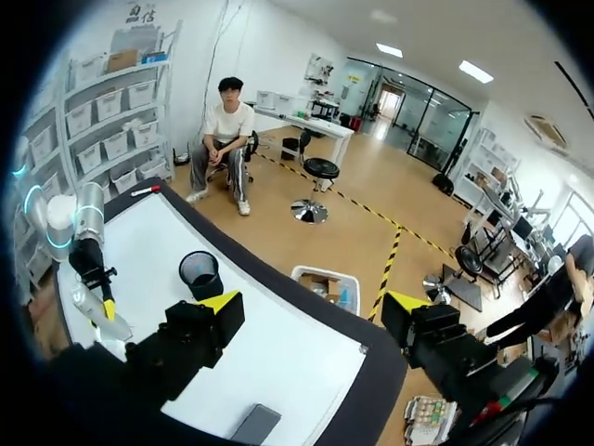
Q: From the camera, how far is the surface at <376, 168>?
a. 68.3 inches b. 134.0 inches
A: b
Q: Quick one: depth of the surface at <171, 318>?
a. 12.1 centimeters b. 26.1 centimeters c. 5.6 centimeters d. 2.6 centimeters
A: c
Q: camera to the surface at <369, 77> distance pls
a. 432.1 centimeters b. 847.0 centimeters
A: a
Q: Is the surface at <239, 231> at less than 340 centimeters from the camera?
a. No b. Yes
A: b
